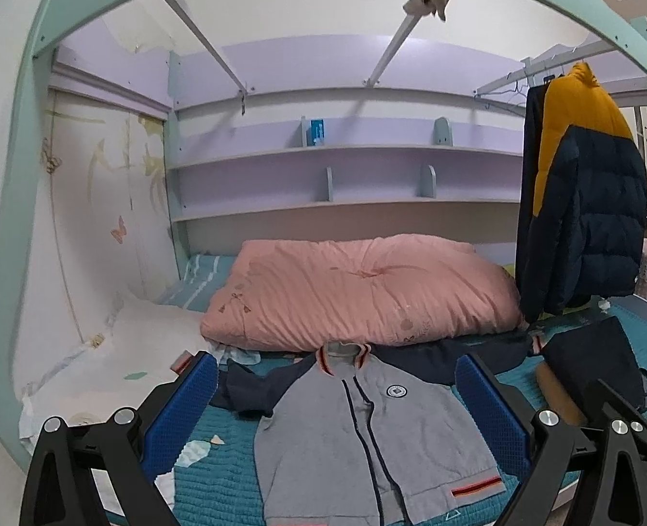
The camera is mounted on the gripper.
Could you estimate how far the grey zip jacket at 365,437 is from the camera? I need it in mm.
Answer: 501
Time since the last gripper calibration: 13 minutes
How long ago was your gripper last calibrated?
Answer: 13 minutes ago.
Is the spot at 450,153 or is the spot at 538,339 the farther one from the camera?
Answer: spot at 450,153
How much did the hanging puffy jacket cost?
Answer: I can't tell its price from the photo.
How far from the camera would you say the teal bedspread at 222,486 is? I need it in mm.
Answer: 386
Which is closer: the pink quilt at 362,292, the spot at 493,235?
Answer: pink quilt at 362,292
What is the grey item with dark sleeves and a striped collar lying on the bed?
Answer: A zip-up jacket.
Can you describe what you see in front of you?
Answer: I see a bed in a nook with pale purple shelves, with clothing and bedding laid on it and a puffy jacket hanging at the right, between my two gripper jaws.
